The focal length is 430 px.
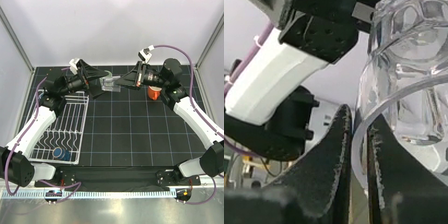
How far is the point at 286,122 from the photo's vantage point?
56.9 cm

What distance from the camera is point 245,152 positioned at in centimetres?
58.3

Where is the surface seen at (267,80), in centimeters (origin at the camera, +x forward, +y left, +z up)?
(46.4, 7.3, 3.5)

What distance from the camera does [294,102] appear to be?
1.901 feet

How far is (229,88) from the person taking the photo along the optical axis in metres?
0.516

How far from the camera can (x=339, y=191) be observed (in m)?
0.079

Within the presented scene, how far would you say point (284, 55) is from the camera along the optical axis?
41.7 centimetres

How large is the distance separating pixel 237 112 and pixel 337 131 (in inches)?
16.52

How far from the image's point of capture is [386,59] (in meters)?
0.136

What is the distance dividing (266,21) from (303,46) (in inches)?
19.21

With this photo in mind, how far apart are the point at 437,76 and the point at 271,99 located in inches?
15.37

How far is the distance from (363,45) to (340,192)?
772mm

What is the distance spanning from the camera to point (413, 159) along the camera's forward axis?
3.76 inches

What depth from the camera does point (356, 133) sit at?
12.2cm

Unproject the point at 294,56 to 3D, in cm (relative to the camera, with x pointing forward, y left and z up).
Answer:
(41.3, 4.0, 5.4)

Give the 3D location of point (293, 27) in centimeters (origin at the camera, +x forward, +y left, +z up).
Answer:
(35.5, 3.5, 7.0)

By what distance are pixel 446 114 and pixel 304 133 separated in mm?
435
